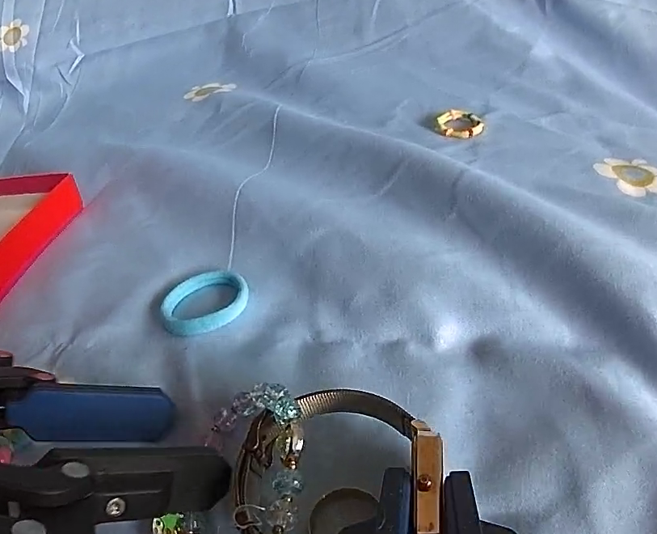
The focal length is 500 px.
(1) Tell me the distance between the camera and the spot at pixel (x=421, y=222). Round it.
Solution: 8 inches
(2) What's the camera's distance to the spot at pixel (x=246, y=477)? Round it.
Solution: 5 inches
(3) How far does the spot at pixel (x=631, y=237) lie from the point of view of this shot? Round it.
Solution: 7 inches
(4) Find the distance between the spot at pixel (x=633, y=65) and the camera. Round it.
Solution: 13 inches
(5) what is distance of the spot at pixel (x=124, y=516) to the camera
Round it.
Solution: 4 inches
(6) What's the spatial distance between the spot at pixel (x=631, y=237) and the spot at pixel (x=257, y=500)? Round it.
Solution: 7 inches
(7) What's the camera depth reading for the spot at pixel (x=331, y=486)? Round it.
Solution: 5 inches
